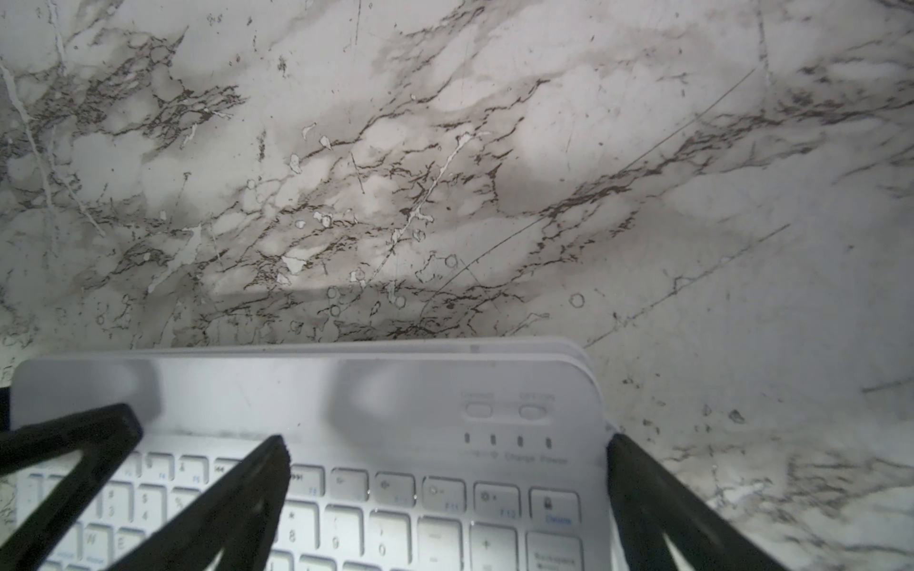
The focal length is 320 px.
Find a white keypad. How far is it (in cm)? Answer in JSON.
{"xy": [442, 490], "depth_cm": 9.8}
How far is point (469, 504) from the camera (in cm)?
9.6
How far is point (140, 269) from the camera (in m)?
0.19
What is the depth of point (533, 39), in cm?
14.1
